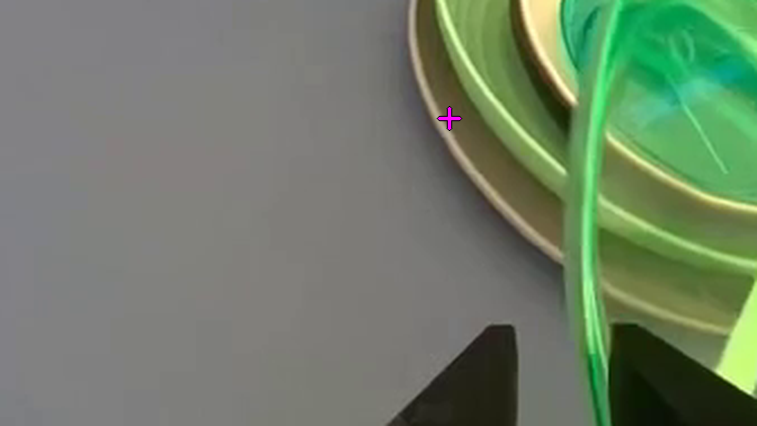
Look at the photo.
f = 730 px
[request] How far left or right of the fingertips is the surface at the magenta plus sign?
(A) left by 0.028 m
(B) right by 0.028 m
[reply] A
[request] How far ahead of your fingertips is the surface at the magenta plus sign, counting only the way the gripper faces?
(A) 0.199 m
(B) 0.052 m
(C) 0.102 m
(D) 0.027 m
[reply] A
